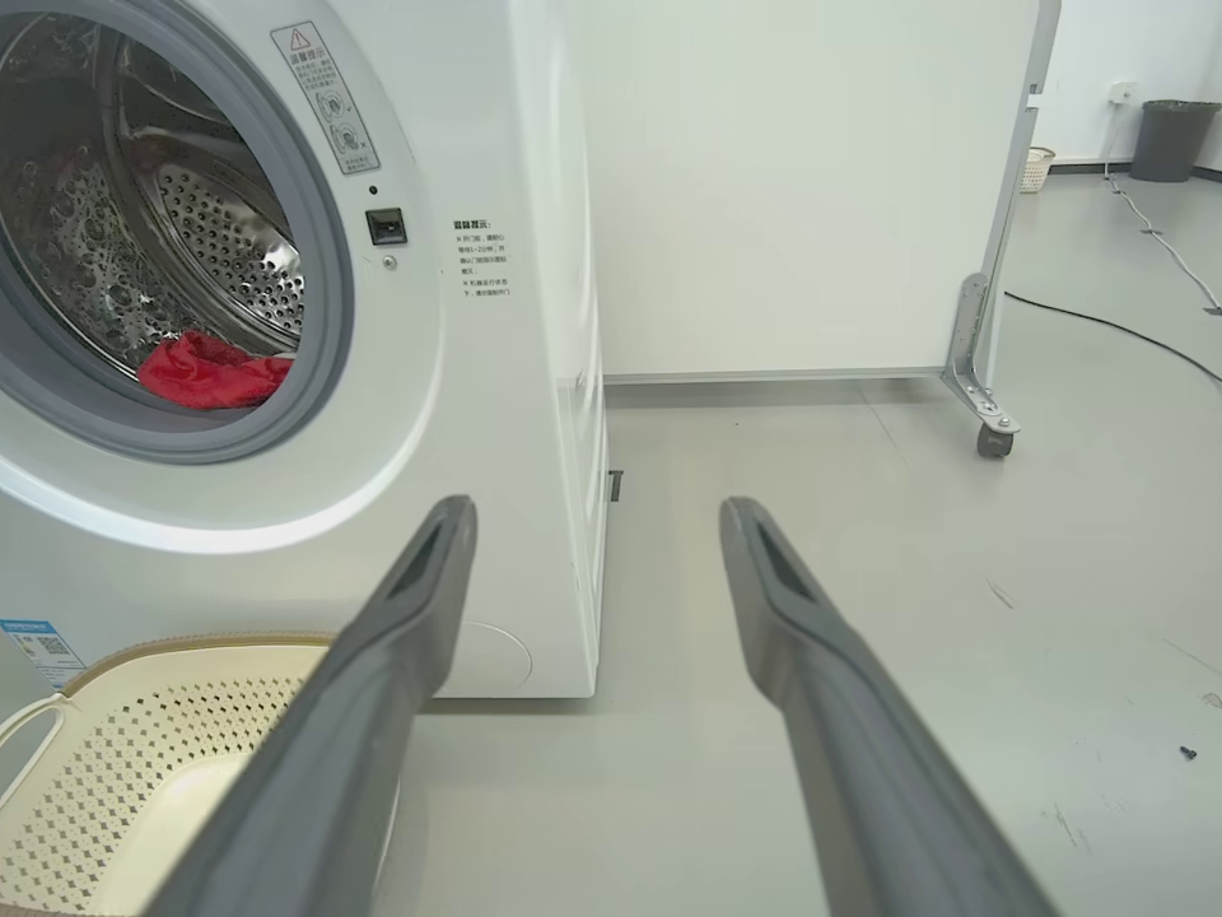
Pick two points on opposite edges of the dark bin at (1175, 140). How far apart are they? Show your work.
True size ≈ 23.3 cm
Edge pixels: (1140, 133), (1202, 146)
Size in the image = √((1202 − 1140)² + (146 − 133)²) = 63 px
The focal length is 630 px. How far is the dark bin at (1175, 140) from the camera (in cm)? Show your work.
Distance = focal length × true size / size in the image = 630 × 23.3 / 63 = 233.0 cm
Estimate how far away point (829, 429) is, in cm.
100.1
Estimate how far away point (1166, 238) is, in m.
1.679
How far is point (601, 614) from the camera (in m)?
0.706
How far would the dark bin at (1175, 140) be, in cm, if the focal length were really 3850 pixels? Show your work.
Distance = focal length × true size / size in the image = 3850 × 23.3 / 63 = 1423.9 cm
